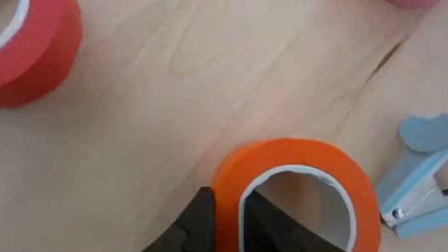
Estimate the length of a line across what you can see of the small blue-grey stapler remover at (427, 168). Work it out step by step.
Actual size ≈ 4.8 cm
Edges: (427, 116), (427, 229)
Size in pixels = 229 − 116 = 113 px
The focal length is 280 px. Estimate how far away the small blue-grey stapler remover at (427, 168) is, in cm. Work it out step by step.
Distance = focal length × actual size / size in pixels = 280 × 4.8 / 113 = 11.9 cm
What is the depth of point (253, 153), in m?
0.10
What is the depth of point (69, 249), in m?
0.11
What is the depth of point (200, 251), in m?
0.06
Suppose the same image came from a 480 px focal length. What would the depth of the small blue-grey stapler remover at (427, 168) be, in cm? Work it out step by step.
Distance = focal length × actual size / size in pixels = 480 × 4.8 / 113 = 20.4 cm
